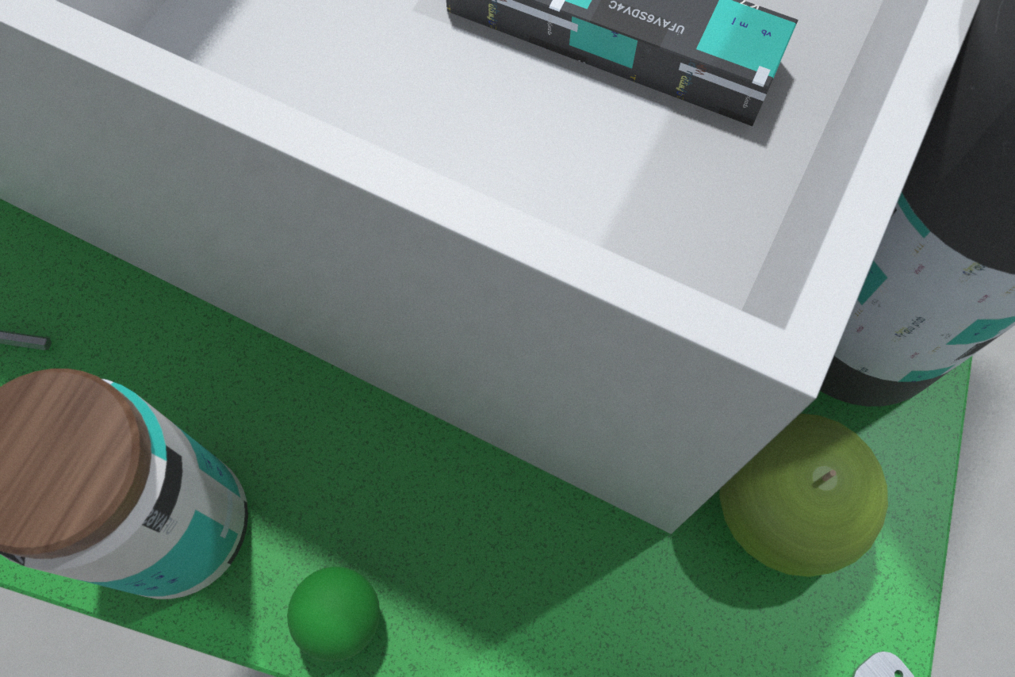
Q1. What distance is pixel (469, 657) from the camera at (cm)?
A1. 41.9 cm

Q2. Is the ball at (333, 613) less than 60 cm away from where the picture was taken? Yes or no?
A2. Yes

Q3. In this picture, how far from the camera is the jar at (111, 489) (cm)?
A3. 30.7 cm

Q4. How far off is the ball at (333, 613) from the jar at (111, 489) (cm)?
A4. 11.9 cm

Q5. Camera distance of pixel (875, 658) (cm)?
A5. 41.6 cm

Q6. distance from pixel (793, 49) to pixel (74, 306) (cm)?
A6. 41.7 cm

Q7. Which is the closer of the two, pixel (940, 646) or pixel (557, 120)?
A7. Pixel (557, 120)

